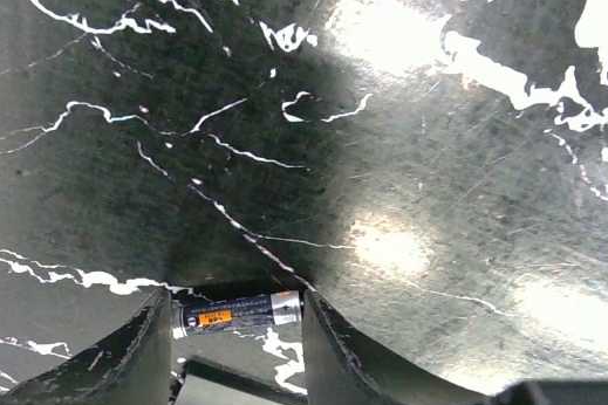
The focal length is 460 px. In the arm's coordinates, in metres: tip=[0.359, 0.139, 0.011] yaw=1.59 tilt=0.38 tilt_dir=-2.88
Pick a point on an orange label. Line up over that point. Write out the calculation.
Orange label: pixel (207, 318)
Spot straight below the gripper: (241, 306)
Gap right in the picture ≈ -0.011 m
Gap up in the picture ≈ -0.003 m
Picture right, in the arm's axes = (cos(yaw), sin(yaw)) = (cos(1.59), sin(1.59)) = (-0.019, 1.000)
Picture up, in the arm's axes = (-sin(yaw), cos(yaw)) = (-1.000, -0.019)
Move = gap right · picture right + gap up · picture up = -0.011 · (-0.019, 1.000) + (-0.003) · (-1.000, -0.019) = (0.003, -0.011) m
Goal = tip + move = (0.359, 0.139) + (0.003, -0.011) = (0.362, 0.128) m
Distance to move = √(0.003² + (-0.011)²) = 0.011 m
Already lined up (within 0.02 m)? 0.011 < 0.02, so yes
